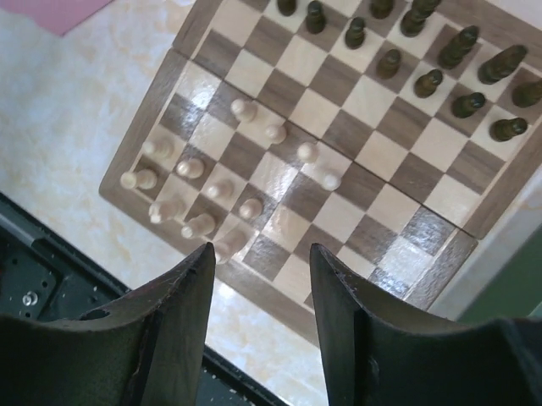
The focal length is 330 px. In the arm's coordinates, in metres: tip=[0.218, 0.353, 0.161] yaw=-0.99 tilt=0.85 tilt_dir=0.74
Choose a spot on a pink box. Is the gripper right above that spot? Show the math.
Pink box: at (57, 16)
Going straight down, the gripper lands at: (290, 225)
Gap right in the image ≈ -0.208 m
Gap up in the image ≈ 0.179 m
Image right, in the arm's axes = (cos(yaw), sin(yaw)) = (cos(-0.99), sin(-0.99)) = (0.549, -0.836)
Image up, in the arm's axes = (-sin(yaw), cos(yaw)) = (0.836, 0.549)
Move = gap right × image right + gap up × image up = -0.208 × (0.549, -0.836) + 0.179 × (0.836, 0.549) = (0.035, 0.272) m
New position = tip + move = (0.218, 0.353) + (0.035, 0.272) = (0.253, 0.625) m
Distance to move = √(0.035² + 0.272²) = 0.274 m
Lined up (within 0.02 m)? 0.274 ≥ 0.02, so no
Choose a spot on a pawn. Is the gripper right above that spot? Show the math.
Pawn: at (426, 85)
Going straight down, the gripper lands at: (290, 225)
Gap right in the image ≈ 0.094 m
Gap up in the image ≈ 0.101 m
Image right, in the arm's axes = (cos(yaw), sin(yaw)) = (cos(-0.99), sin(-0.99)) = (0.549, -0.836)
Image up, in the arm's axes = (-sin(yaw), cos(yaw)) = (0.836, 0.549)
Move = gap right × image right + gap up × image up = 0.094 × (0.549, -0.836) + 0.101 × (0.836, 0.549) = (0.136, -0.023) m
New position = tip + move = (0.218, 0.353) + (0.136, -0.023) = (0.354, 0.330) m
Distance to move = √(0.136² + (-0.023)²) = 0.138 m
Lined up (within 0.02 m)? 0.138 ≥ 0.02, so no
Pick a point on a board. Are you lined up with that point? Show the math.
Board: at (422, 169)
Going straight down, the gripper lands at: (290, 225)
Gap right in the image ≈ 0.099 m
Gap up in the image ≈ 0.045 m
Image right, in the arm's axes = (cos(yaw), sin(yaw)) = (cos(-0.99), sin(-0.99)) = (0.549, -0.836)
Image up, in the arm's axes = (-sin(yaw), cos(yaw)) = (0.836, 0.549)
Move = gap right × image right + gap up × image up = 0.099 × (0.549, -0.836) + 0.045 × (0.836, 0.549) = (0.092, -0.058) m
New position = tip + move = (0.218, 0.353) + (0.092, -0.058) = (0.310, 0.295) m
Distance to move = √(0.092² + (-0.058)²) = 0.109 m
Lined up (within 0.02 m)? 0.109 ≥ 0.02, so no
